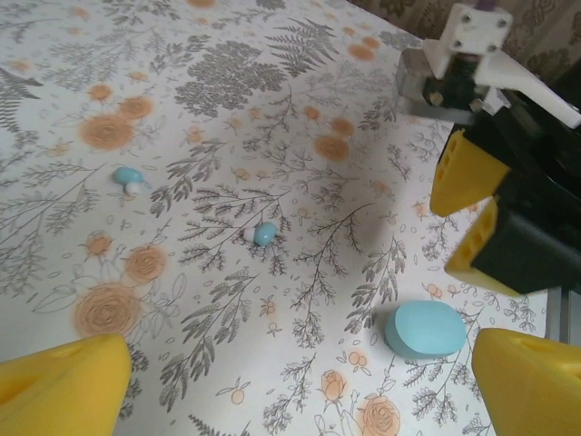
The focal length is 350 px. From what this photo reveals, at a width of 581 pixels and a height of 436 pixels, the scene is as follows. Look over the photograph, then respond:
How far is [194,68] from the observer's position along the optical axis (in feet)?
1.328

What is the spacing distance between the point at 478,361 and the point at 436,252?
256mm

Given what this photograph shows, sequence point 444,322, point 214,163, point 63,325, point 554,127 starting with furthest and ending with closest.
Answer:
point 214,163, point 444,322, point 63,325, point 554,127

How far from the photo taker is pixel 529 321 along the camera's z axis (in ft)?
1.032

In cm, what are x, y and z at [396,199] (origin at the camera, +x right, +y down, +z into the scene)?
(10.5, -2.0, 36.1)

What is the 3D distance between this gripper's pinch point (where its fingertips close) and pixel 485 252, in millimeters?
123

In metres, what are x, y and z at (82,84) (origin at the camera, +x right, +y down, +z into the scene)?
(-0.212, -0.135, 0.351)

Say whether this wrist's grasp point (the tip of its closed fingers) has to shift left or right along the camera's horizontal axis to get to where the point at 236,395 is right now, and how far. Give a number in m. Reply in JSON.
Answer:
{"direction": "left", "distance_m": 0.039}

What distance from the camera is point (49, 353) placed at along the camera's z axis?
7.9 cm

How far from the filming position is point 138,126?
336mm

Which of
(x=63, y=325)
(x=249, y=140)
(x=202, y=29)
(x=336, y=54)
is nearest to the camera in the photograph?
(x=63, y=325)

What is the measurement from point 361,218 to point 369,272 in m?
0.057

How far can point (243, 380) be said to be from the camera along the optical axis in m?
0.234

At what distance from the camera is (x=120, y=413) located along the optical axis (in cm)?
20.8

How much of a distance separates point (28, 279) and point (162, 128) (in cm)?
17.4

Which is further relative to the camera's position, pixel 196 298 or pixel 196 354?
pixel 196 298

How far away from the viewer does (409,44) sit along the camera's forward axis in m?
0.564

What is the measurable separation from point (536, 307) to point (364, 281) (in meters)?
0.171

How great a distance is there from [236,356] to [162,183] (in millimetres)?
159

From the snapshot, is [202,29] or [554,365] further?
[202,29]

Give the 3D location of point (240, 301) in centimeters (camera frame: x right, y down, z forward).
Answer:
(-4.0, 6.2, 26.4)

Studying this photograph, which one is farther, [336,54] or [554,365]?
[336,54]

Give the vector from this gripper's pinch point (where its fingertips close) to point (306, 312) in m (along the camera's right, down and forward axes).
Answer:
(0.008, 0.038, 0.177)

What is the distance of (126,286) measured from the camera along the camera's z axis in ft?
0.822

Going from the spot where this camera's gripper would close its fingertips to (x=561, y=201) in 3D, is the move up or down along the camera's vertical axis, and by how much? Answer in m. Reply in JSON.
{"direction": "up", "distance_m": 0.042}

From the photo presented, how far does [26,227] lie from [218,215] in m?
0.140

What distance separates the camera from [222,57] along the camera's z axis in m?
0.428
